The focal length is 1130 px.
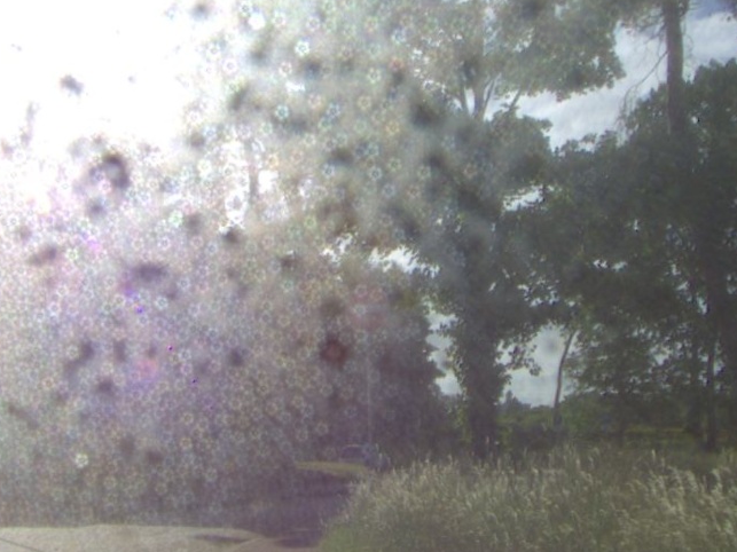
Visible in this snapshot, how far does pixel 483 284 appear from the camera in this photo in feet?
63.7

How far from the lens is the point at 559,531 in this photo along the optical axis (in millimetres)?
8390

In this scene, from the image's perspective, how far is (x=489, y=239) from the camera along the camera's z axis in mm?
19209

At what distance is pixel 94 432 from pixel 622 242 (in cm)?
3493

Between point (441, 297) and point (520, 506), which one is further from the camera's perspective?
point (441, 297)

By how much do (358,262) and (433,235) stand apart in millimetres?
2622

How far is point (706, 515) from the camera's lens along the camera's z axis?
7545 millimetres

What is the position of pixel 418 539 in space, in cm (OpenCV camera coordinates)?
(44, 219, 963)

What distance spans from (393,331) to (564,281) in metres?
5.53

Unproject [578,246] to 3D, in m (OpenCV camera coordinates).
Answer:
(3.22, -0.40, 18.30)

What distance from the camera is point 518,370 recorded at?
1789 cm

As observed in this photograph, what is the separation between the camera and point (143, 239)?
5233cm

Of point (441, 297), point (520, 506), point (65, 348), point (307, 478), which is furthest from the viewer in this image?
point (65, 348)

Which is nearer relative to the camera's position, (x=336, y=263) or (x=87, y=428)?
(x=336, y=263)

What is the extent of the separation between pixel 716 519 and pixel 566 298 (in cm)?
1418

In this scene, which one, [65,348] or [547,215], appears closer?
[547,215]

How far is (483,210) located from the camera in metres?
18.9

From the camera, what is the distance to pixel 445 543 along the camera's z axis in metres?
9.26

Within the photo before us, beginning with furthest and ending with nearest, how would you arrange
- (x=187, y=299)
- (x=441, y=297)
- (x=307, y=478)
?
(x=187, y=299)
(x=307, y=478)
(x=441, y=297)

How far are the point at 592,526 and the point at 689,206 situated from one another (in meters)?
12.3

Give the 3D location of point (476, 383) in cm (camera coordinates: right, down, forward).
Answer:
(180, 176, 1939)

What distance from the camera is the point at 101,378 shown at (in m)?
48.3

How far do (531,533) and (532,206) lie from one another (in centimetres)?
932
